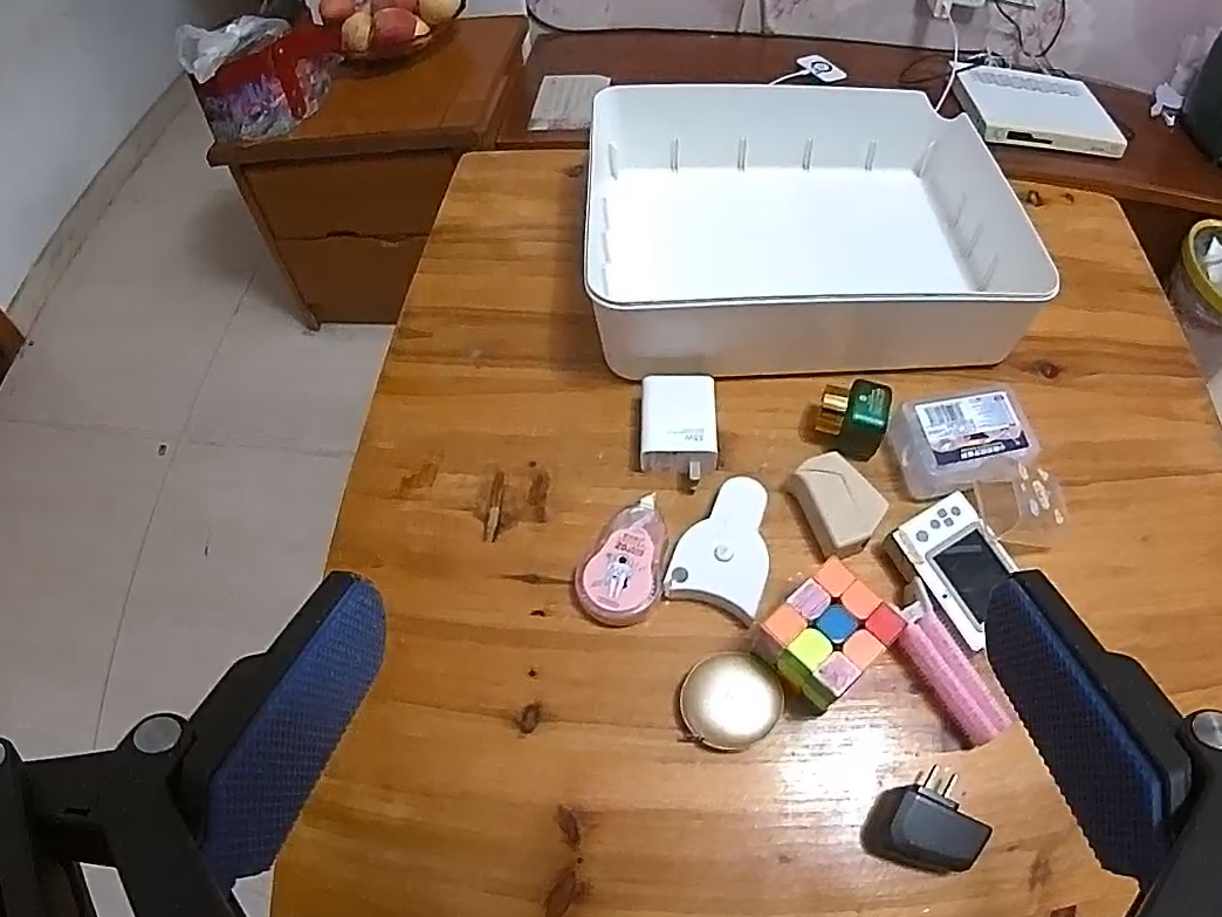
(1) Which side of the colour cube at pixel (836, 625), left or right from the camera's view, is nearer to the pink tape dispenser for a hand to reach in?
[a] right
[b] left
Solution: b
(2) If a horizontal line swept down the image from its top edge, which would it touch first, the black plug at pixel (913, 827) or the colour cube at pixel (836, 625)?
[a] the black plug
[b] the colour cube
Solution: b
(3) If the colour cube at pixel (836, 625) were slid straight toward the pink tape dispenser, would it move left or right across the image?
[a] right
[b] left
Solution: b
